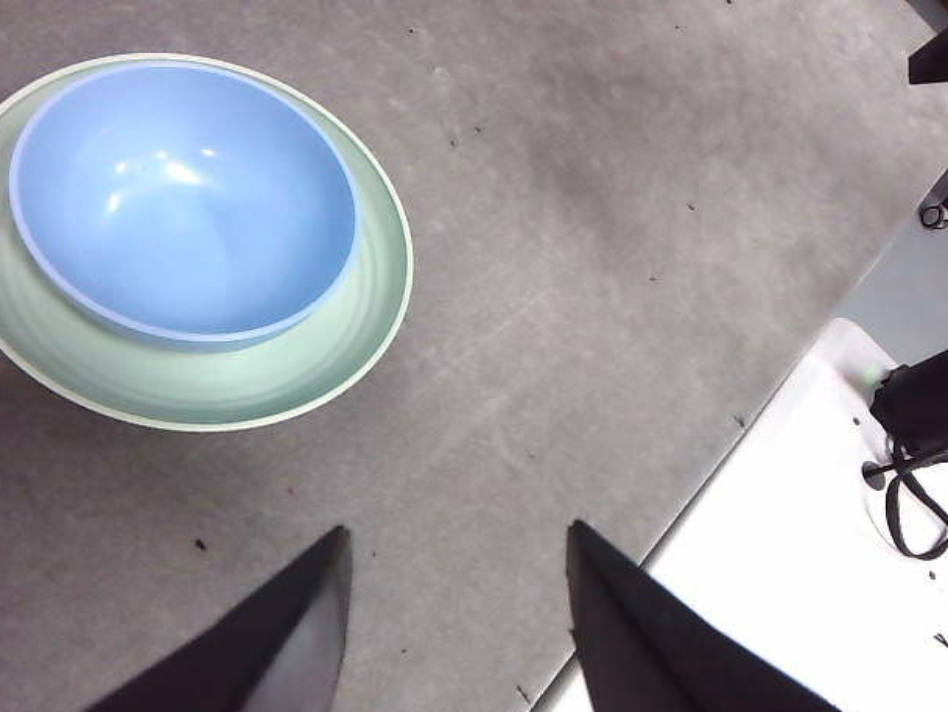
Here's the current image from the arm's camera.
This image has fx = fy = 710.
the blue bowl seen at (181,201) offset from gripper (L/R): 0.138 m left
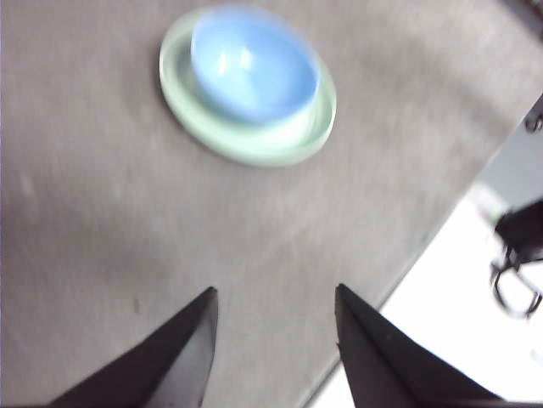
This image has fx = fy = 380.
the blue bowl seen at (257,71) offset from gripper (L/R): 0.025 m left
